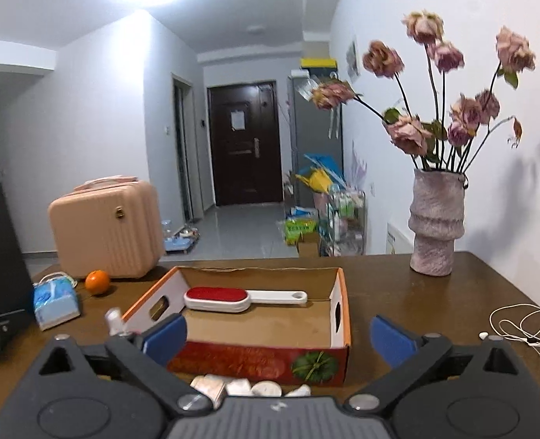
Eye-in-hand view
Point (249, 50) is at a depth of 13.4 ft.
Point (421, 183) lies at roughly 1.8 ft from the camera.
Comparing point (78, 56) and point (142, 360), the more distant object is point (78, 56).
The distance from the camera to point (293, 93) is 9.4 ft.
